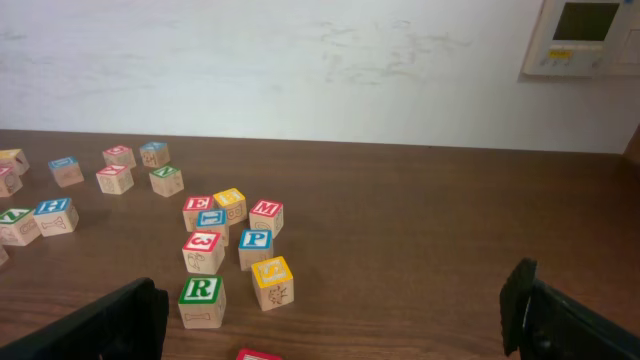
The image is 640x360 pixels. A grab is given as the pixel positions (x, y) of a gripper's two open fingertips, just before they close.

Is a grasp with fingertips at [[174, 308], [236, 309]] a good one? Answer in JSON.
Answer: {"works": true}

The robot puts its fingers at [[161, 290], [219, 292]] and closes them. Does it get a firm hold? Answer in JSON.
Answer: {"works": false, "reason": "finger_hits_object"}

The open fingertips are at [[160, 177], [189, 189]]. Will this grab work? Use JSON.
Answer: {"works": true}

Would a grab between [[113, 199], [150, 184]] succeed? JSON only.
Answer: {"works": false, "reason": "misses"}

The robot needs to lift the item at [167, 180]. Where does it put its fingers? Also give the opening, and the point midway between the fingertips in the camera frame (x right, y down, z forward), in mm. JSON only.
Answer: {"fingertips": [[140, 196], [194, 176]], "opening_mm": 78, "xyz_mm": [-209, 10, 456]}

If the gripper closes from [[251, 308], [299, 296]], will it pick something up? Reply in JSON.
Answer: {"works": true}

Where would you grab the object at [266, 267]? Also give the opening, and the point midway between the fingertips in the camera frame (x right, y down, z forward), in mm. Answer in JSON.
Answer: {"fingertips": [[244, 301], [299, 282]], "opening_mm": 53, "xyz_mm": [-41, 104, 300]}

